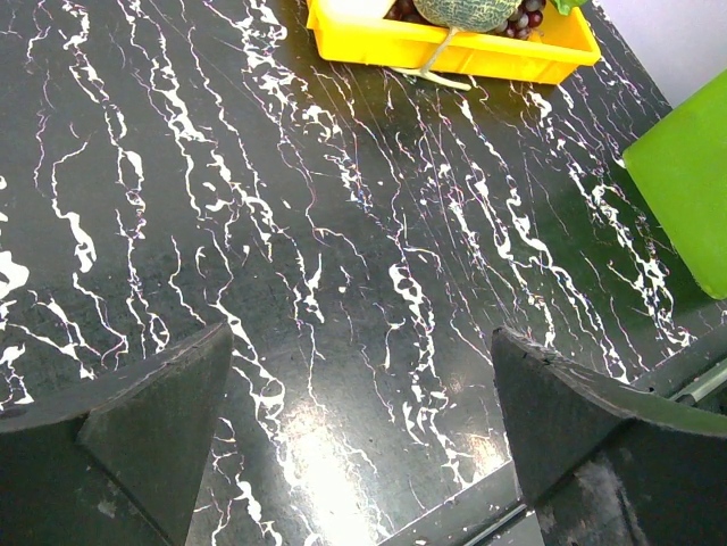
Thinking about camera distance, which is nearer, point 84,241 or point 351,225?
point 84,241

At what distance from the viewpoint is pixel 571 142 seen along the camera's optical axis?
57.4 cm

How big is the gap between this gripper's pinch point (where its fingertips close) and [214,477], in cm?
23.1

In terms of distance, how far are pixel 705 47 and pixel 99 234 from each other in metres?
0.84

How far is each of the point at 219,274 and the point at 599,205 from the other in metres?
0.46

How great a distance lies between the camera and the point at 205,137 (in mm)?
410

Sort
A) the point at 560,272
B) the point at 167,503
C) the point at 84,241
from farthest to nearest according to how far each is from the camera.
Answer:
the point at 560,272
the point at 84,241
the point at 167,503

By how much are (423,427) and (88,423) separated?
0.33 m

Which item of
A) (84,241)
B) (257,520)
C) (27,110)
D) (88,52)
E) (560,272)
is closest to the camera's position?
(257,520)

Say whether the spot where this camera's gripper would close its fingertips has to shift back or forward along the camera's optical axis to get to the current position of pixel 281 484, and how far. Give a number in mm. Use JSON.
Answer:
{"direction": "forward", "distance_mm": 176}

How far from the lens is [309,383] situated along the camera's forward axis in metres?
0.36

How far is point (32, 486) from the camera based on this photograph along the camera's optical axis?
6.1 centimetres

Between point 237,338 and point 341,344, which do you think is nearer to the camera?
point 237,338

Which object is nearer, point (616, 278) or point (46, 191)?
point (46, 191)

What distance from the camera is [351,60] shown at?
48.9cm

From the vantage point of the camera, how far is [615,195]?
562mm

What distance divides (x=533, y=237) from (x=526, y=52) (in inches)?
8.68

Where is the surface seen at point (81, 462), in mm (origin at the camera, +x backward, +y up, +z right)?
(-71, -30, -46)

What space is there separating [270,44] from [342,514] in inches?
18.13

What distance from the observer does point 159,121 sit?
40.1cm

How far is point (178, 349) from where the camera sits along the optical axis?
11.5 cm

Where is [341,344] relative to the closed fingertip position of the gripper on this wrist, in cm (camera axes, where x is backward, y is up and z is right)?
(-23.0, -3.8, -1.8)

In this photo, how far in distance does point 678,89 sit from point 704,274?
328mm

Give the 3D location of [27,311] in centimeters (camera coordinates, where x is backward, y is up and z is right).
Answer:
(-31.5, -2.4, -24.2)

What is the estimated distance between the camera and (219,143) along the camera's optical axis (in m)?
0.41

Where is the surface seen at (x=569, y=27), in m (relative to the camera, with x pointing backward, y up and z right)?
(-0.578, 0.329, 0.270)

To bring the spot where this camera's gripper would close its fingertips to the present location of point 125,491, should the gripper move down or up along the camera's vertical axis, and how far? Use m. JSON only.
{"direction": "down", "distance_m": 0.022}
